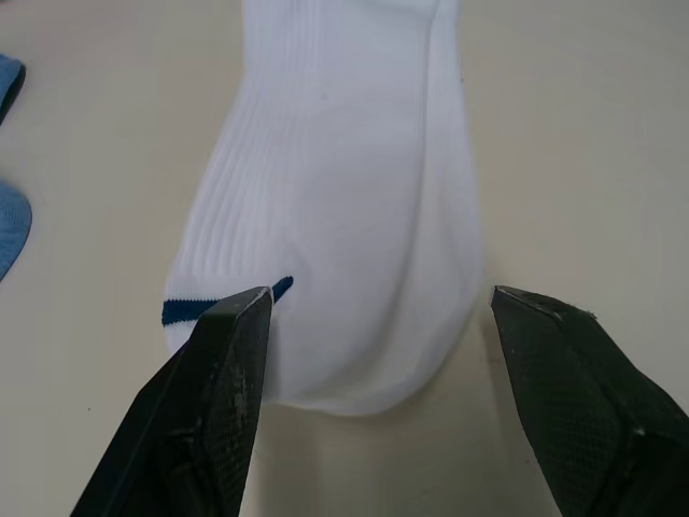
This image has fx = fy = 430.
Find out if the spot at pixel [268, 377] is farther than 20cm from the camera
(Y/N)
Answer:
N.
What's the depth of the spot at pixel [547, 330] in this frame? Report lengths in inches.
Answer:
2.9in.
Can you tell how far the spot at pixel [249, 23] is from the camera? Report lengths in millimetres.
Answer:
194mm.
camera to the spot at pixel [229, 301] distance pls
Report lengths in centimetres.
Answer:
8.2cm.
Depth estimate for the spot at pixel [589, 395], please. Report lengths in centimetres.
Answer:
6.1cm.
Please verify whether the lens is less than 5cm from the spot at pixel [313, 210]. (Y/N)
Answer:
N.
